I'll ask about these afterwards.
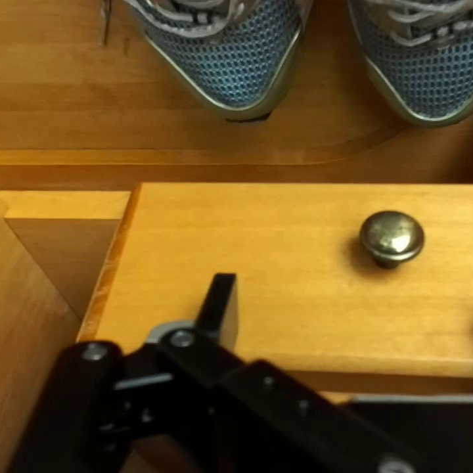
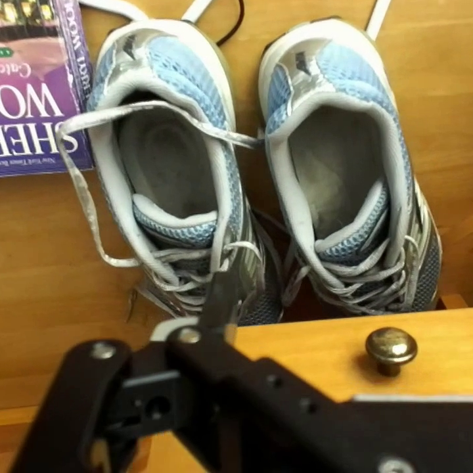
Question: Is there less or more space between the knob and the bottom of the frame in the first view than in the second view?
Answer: More.

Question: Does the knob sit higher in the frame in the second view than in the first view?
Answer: No.

